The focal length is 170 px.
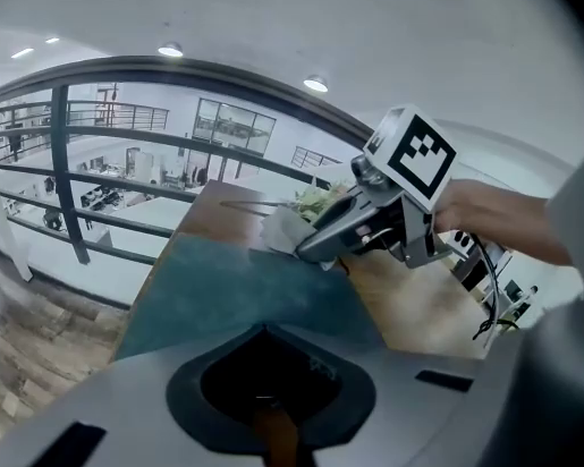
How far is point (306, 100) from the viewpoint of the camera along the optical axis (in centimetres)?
42.0

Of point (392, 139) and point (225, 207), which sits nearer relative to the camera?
point (392, 139)

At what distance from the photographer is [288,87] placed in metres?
0.394

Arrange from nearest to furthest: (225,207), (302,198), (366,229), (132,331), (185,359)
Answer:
(185,359) → (132,331) → (366,229) → (225,207) → (302,198)

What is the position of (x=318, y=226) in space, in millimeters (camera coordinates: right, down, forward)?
(35, -10, 229)

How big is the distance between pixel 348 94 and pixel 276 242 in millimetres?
4385

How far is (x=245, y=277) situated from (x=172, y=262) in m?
0.068

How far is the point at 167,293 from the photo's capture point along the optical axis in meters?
0.109

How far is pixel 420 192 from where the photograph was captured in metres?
0.128

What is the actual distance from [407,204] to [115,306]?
1.090m

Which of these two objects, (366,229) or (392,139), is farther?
(366,229)

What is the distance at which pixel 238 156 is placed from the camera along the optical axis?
18.90 inches

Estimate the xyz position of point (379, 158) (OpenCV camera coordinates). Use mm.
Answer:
(71, -60, 129)

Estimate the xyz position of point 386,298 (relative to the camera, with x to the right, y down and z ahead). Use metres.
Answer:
(0.145, 0.096, 0.239)

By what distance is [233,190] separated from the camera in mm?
348

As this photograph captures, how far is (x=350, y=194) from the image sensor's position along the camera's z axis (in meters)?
0.211

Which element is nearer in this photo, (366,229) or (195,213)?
(366,229)

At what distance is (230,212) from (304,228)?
0.436ft

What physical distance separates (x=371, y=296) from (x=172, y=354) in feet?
0.793

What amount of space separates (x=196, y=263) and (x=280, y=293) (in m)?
0.082

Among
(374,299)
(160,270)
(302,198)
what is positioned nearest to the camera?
(160,270)

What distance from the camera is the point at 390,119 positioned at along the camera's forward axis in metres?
0.140

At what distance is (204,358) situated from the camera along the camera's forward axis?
5.5 centimetres
